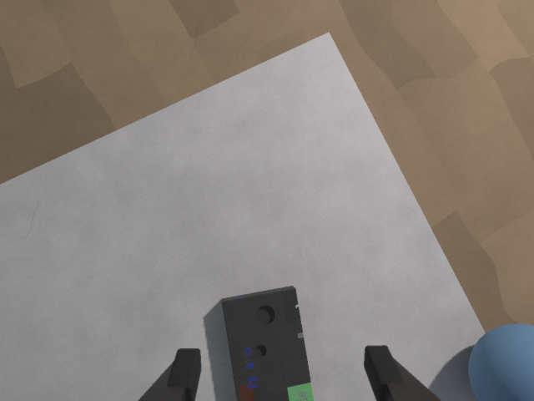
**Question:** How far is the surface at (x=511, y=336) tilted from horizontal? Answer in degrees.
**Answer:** 77

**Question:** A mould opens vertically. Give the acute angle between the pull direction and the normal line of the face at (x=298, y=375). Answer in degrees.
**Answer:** 0

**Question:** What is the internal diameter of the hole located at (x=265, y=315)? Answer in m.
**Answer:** 0.012

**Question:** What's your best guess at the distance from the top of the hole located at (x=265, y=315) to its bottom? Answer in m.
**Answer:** 0.003

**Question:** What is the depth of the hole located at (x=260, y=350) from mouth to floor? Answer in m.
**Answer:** 0.003

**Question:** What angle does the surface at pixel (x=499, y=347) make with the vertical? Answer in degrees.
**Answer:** 14

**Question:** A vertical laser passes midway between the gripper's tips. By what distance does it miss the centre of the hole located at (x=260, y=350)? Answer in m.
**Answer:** 0.030

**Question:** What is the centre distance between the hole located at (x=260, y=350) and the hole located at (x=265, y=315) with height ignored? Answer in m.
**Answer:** 0.023

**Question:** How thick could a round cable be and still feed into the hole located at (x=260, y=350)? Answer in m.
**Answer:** 0.008

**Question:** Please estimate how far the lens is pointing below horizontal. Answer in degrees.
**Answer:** 82

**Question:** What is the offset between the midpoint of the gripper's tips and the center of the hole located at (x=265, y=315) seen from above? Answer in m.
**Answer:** 0.010

